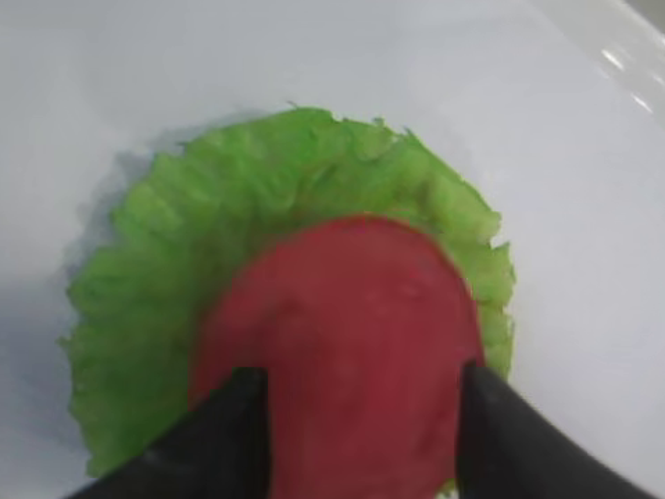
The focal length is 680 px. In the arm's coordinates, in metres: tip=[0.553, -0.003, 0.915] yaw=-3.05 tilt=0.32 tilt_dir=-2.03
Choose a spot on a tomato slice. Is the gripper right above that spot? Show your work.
Tomato slice: at (339, 334)
Spot straight below the gripper: (360, 407)
Gap right in the picture ~ -0.003 m
Gap up in the picture ~ 0.013 m
Picture right, in the arm's axes = (cos(yaw), sin(yaw)) = (cos(-3.05), sin(-3.05)) = (-0.996, -0.091)
Picture up, in the arm's axes = (-sin(yaw), cos(yaw)) = (0.091, -0.996)
Move = gap right * picture right + gap up * picture up = -0.003 * (-0.996, -0.091) + 0.013 * (0.091, -0.996) = (0.004, -0.013) m
New position = tip + move = (0.553, -0.003) + (0.004, -0.013) = (0.557, -0.016) m
Distance to move = sqrt(0.004**2 + (-0.013)**2) = 0.014 m
Lined up (within 0.02 m)? 0.014 < 0.02, so yes
